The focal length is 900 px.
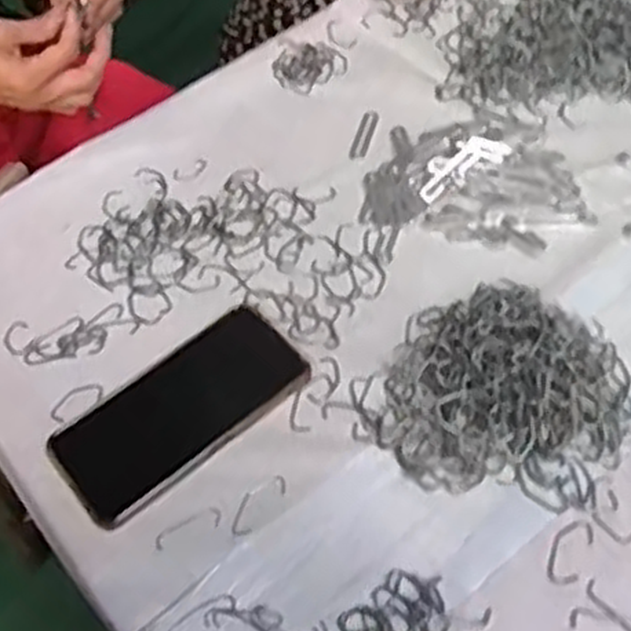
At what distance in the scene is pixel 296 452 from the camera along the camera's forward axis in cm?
59.3

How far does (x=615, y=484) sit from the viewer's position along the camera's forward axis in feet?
1.876

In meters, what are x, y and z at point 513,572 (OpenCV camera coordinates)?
(0.111, 0.142, 0.544)

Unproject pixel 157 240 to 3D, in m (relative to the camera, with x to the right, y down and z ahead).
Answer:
(-0.123, -0.059, 0.696)

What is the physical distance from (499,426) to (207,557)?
0.637ft

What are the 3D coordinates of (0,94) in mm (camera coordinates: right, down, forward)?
(-245, -171, 673)

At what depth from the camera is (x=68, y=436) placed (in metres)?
0.599

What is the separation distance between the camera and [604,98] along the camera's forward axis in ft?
2.486

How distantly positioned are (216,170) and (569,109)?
302 mm

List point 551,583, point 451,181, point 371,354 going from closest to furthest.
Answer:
point 551,583, point 371,354, point 451,181

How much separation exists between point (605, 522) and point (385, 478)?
12.9 cm

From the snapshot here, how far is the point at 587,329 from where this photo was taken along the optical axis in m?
0.620

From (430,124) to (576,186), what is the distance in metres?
0.131

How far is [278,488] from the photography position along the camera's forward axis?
1.903 feet

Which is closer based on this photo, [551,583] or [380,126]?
[551,583]

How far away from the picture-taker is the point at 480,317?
0.599 m

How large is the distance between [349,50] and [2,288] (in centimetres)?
37.8

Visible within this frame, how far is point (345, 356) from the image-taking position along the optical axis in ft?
2.066

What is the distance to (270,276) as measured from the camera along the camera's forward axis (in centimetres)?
67.3

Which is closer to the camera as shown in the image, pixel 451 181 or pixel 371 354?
pixel 371 354

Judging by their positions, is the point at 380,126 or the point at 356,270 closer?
the point at 356,270

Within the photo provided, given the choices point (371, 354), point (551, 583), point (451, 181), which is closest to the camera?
point (551, 583)

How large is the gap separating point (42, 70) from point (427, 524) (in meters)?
0.429
